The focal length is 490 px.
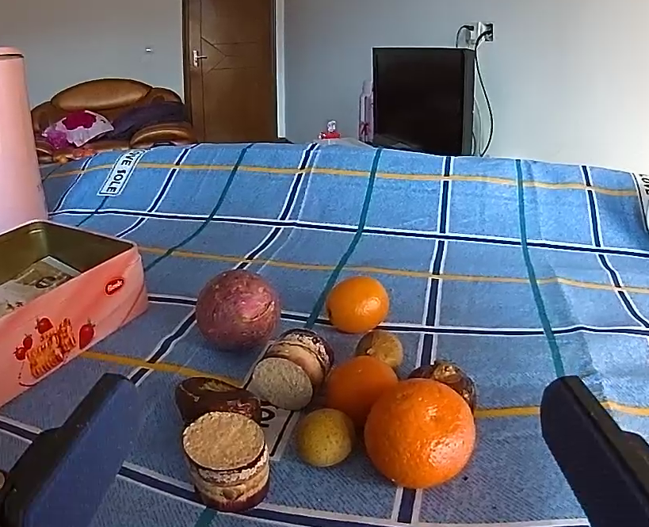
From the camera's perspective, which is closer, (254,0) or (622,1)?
(622,1)

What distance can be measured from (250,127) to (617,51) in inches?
151.90

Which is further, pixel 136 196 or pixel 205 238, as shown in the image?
pixel 136 196

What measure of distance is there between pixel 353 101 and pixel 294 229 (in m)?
2.70

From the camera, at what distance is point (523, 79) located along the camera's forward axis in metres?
1.51

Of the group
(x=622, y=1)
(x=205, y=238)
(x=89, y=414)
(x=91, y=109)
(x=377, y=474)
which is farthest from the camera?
(x=91, y=109)

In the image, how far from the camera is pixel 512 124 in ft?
5.32

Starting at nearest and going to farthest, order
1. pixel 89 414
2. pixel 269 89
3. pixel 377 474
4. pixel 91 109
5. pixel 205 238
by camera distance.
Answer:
pixel 89 414 → pixel 377 474 → pixel 205 238 → pixel 91 109 → pixel 269 89

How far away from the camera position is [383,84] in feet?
7.08

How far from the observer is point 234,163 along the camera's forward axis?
546mm

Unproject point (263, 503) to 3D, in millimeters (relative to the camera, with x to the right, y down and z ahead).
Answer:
(-26, 100, 185)

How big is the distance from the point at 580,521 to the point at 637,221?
0.38 m

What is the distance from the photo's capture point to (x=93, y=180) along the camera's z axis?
57.0cm

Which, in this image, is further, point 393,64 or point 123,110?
point 123,110

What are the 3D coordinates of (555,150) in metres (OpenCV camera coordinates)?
(0.756, -0.366, 1.442)

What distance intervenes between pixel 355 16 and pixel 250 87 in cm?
192.2

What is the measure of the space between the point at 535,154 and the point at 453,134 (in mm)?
319

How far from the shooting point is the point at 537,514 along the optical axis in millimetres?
166

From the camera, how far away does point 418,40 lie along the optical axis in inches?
83.17

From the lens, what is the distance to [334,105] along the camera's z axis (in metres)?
3.28

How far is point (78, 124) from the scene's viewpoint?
3225 millimetres

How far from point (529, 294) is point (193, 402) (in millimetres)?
254

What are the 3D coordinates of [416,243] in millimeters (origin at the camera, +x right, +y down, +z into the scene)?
(83, -18, 437)
